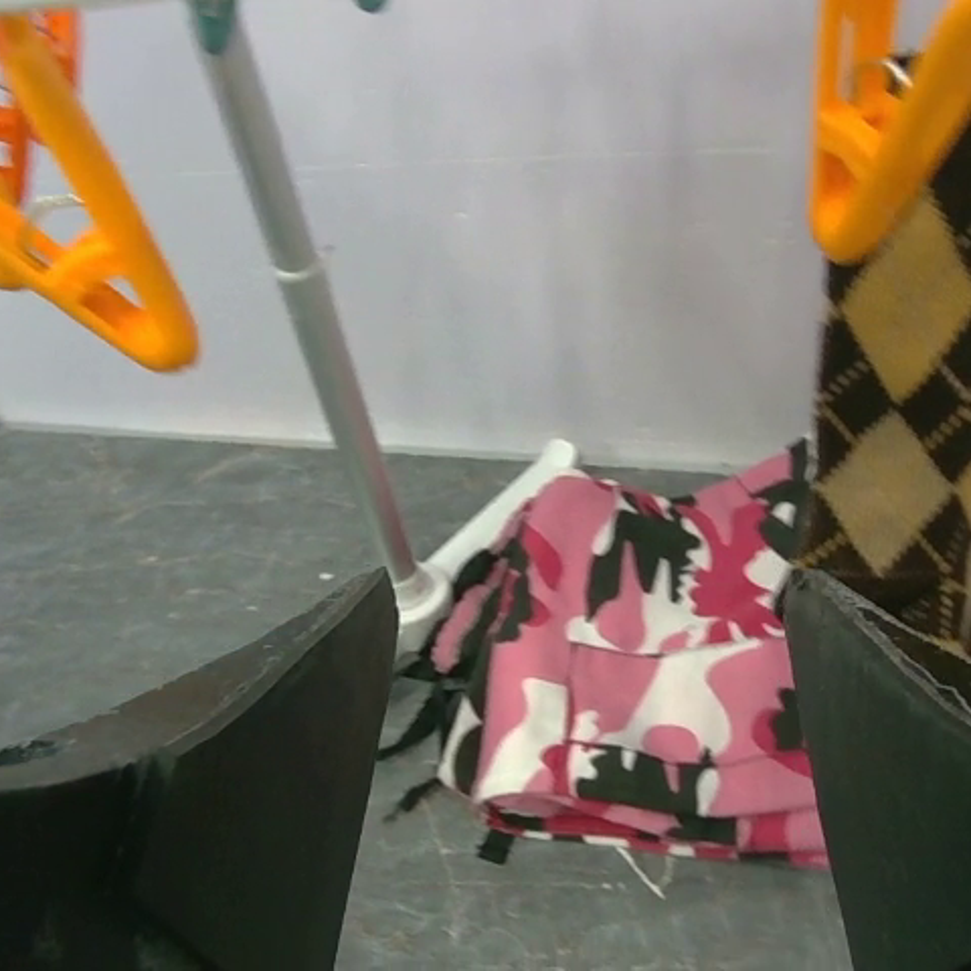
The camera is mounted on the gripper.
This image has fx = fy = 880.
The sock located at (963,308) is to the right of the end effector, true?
yep
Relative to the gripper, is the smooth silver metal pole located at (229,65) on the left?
yep
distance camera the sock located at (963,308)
Around 20.2 cm.
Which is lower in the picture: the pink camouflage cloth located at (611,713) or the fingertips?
The pink camouflage cloth located at (611,713).
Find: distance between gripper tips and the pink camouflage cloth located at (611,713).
approx 33.4 cm
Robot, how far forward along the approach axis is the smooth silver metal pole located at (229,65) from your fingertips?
About 28.6 cm.
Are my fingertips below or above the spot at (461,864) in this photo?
Above.
